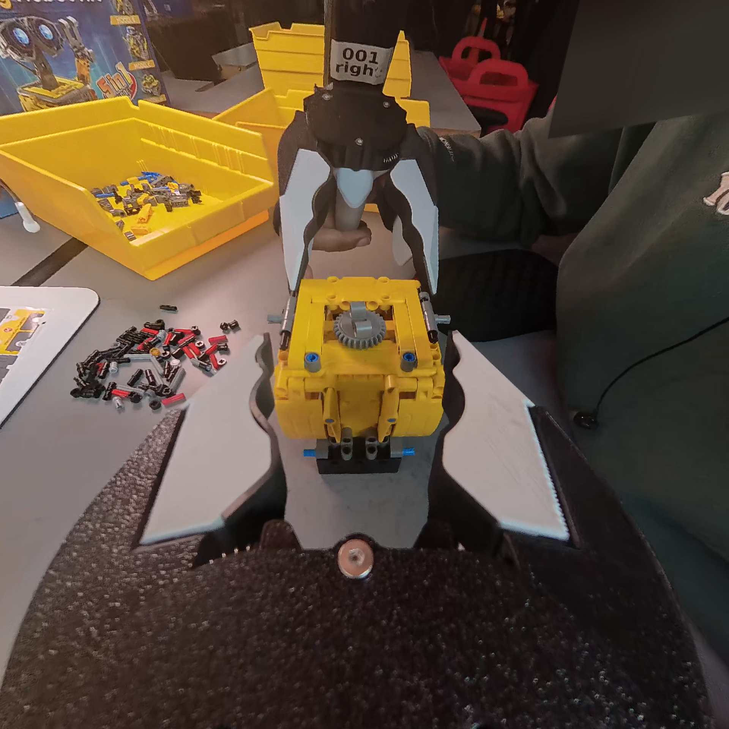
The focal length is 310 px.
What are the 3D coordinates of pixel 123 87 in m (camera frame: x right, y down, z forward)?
(-0.370, -0.426, 0.471)

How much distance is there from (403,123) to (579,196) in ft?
0.794

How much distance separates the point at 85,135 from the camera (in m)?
0.433

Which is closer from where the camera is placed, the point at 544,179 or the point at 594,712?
the point at 594,712

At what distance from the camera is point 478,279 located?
34.0 centimetres

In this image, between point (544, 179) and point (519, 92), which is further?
point (519, 92)

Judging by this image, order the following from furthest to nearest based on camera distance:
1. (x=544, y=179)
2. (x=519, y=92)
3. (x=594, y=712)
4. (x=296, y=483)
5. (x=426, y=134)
(x=519, y=92)
(x=544, y=179)
(x=426, y=134)
(x=296, y=483)
(x=594, y=712)

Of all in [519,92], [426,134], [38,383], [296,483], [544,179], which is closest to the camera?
[296,483]

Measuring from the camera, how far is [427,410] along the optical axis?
159mm

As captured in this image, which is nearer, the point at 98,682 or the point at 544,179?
the point at 98,682

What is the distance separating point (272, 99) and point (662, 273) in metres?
0.632

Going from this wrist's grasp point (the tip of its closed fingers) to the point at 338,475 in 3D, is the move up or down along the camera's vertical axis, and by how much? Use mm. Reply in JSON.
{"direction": "down", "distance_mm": 94}

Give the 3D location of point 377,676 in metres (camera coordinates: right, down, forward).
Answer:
(0.002, 0.041, 0.040)

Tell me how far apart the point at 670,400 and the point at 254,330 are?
32.1cm

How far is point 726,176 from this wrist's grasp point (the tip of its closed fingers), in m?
0.224

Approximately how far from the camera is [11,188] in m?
0.386

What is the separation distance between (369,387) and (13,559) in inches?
9.21

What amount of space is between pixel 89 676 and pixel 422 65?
1.426 metres

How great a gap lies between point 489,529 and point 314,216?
0.635 feet

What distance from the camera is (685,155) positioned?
199mm

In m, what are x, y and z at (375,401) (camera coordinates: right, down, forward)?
(0.006, 0.019, 0.161)

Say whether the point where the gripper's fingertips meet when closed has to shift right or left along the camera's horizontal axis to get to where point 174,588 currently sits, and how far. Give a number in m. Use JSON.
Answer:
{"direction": "left", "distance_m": 0.030}

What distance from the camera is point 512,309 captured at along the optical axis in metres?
0.311

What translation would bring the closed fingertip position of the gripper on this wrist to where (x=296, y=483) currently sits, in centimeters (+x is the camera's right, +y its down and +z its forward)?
(-4.7, 9.8, 6.1)

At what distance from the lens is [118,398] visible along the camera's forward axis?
0.803 ft

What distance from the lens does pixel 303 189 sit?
20.0cm

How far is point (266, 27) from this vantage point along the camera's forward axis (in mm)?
590
